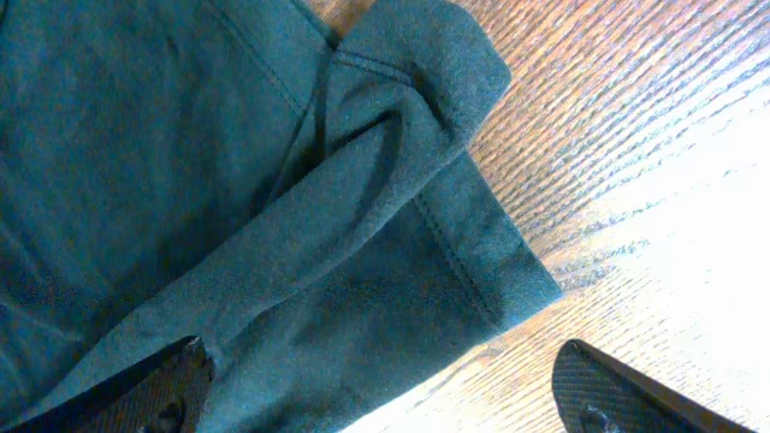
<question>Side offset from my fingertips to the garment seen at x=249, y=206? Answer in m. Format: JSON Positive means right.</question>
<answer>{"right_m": -0.053}</answer>
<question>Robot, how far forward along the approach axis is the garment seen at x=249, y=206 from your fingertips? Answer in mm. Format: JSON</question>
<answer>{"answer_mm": 71}</answer>
